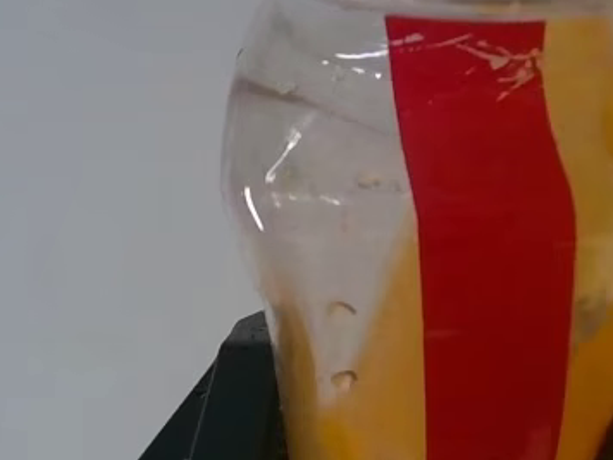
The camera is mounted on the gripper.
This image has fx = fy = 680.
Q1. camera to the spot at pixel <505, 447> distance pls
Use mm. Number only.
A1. 62

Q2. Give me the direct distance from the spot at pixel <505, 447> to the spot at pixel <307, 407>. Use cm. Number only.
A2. 1.9

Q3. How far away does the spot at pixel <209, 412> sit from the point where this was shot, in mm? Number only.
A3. 66

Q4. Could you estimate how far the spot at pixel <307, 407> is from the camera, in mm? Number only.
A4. 67

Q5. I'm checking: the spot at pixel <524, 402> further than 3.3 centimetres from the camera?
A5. Yes.

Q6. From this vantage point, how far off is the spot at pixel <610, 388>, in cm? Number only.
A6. 6.2

